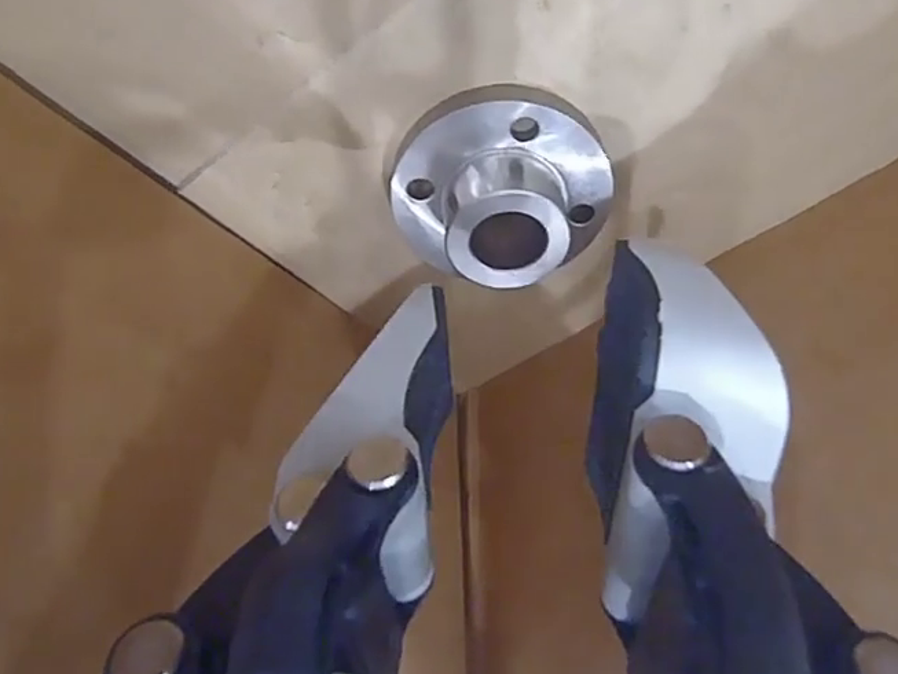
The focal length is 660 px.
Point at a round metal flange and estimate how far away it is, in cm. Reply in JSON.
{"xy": [499, 186], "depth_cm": 15.4}
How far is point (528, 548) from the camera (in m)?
0.182
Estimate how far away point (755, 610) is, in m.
0.072
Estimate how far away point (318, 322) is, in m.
0.187
